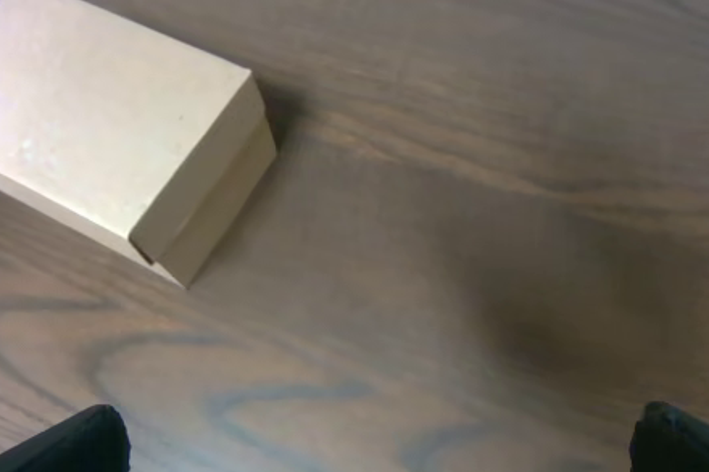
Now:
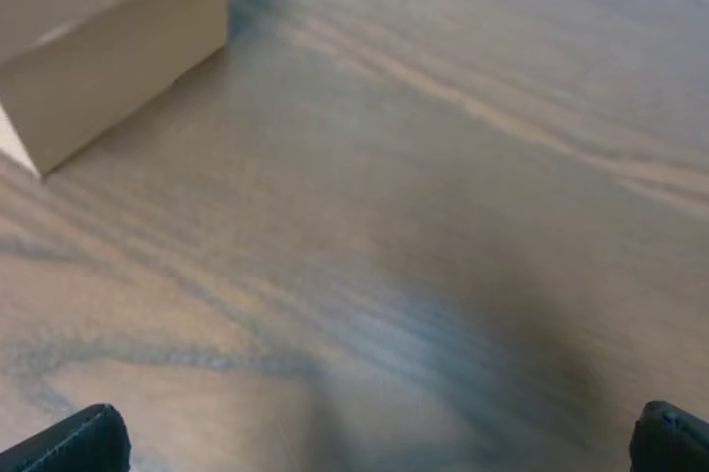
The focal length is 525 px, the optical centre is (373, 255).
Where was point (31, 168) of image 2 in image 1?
[180, 285]
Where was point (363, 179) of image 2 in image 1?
[385, 249]
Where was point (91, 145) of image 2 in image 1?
[208, 259]
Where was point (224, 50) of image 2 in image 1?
[274, 164]
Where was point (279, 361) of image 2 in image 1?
[346, 388]
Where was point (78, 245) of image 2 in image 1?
[218, 331]
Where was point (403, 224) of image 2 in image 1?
[415, 280]
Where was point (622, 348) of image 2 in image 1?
[571, 348]
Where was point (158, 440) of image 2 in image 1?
[287, 442]
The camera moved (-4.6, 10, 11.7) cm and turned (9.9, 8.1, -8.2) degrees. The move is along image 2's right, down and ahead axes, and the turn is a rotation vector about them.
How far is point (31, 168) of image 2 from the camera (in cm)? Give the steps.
Match in image 1: (180, 285)
Lens distortion: small
Without the rotation = (180, 285) rotated by (-9.9, -8.1, 8.2) degrees = (76, 346)
Parallax in y = 346 − 168 = 178 px
Pixels from centre = 346 − 255 = 91 px
Depth = (focal length × move down − pixels from centre × move ahead) ÷ parallax = (525 × 10 − 91 × 11.7) ÷ 178 = (5250 − 1064.7) ÷ 178 = 4185.3 ÷ 178 = 23.5 cm
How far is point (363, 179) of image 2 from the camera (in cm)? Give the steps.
Match in image 1: (385, 249)
Lens distortion: small
Without the rotation = (385, 249) rotated by (-9.9, -8.1, 8.2) degrees = (304, 337)
Parallax in y = 337 − 179 = 158 px
Pixels from centre = 337 − 255 = 82 px
Depth = (focal length × move down − pixels from centre × move ahead) ÷ parallax = (525 × 10 − 82 × 11.7) ÷ 158 = (5250 − 959.4) ÷ 158 = 4290.6 ÷ 158 = 27.2 cm
